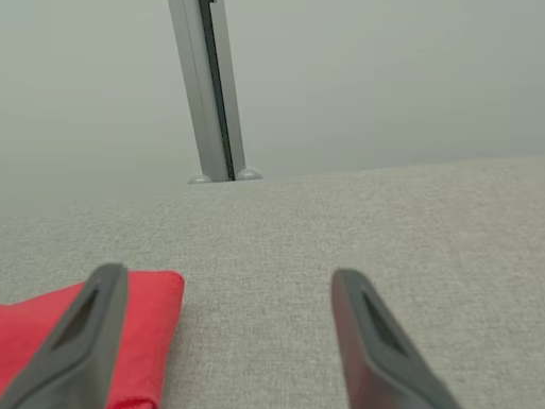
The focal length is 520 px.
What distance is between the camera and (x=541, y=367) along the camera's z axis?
0.227 m

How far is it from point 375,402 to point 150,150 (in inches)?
27.21

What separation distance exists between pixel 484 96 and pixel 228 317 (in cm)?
53.7

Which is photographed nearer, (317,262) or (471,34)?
(317,262)

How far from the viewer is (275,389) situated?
0.736 ft

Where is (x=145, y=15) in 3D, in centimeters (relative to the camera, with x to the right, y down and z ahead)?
(-16.0, -23.4, 65.6)

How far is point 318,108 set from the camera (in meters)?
0.703

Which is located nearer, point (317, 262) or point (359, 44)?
point (317, 262)

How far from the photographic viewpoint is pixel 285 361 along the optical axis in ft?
0.783

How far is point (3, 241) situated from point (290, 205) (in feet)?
0.717

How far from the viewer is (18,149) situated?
74.6cm

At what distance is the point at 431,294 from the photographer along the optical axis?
0.274m

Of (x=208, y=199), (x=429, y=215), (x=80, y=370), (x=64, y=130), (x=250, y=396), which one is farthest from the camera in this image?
(x=64, y=130)

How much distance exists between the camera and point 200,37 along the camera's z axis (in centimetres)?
67.1

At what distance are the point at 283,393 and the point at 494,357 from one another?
0.315ft

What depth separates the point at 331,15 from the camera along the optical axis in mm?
649

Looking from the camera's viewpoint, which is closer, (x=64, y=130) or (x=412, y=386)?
(x=412, y=386)

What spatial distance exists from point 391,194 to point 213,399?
221 mm

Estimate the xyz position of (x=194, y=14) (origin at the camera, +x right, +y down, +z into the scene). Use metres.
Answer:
(-0.098, -0.234, 0.660)

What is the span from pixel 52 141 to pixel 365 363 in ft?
2.439

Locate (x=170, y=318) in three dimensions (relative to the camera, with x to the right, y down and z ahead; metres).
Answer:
(-0.048, 0.053, 0.236)

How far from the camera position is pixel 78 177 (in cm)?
76.2

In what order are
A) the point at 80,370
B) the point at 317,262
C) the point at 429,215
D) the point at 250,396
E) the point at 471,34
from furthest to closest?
the point at 471,34, the point at 429,215, the point at 317,262, the point at 250,396, the point at 80,370
